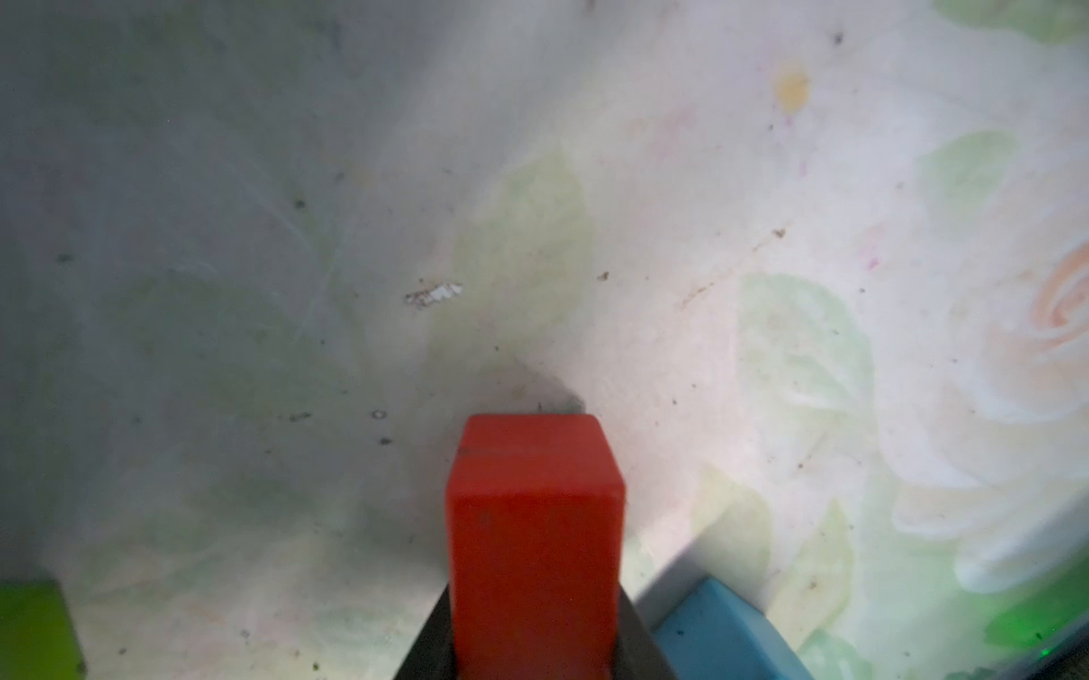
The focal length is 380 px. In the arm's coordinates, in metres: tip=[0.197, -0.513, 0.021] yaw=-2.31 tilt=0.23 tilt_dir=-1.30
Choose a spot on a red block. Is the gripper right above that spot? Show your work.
Red block: pixel (561, 574)
Going straight down, the gripper lands at: (535, 562)
Error right in the image ≈ 0.002 m
Error up in the image ≈ 0.023 m, ignoring height (the point only appears below the landing spot because of the viewpoint)
Image right, in the arm's axes = (cos(yaw), sin(yaw)) = (cos(-2.31), sin(-2.31)) = (-0.674, -0.739)
Image up, in the arm's axes = (-sin(yaw), cos(yaw)) = (0.739, -0.674)
Move = error right × image right + error up × image up = 0.002 × (-0.674, -0.739) + 0.023 × (0.739, -0.674) = (0.016, -0.017) m
New position = tip + move = (0.197, -0.513) + (0.016, -0.017) = (0.213, -0.530) m
Length of the move = √(0.016² + (-0.017)²) = 0.023 m
Lined up (within 0.02 m)? 0.023 ≥ 0.02, so no
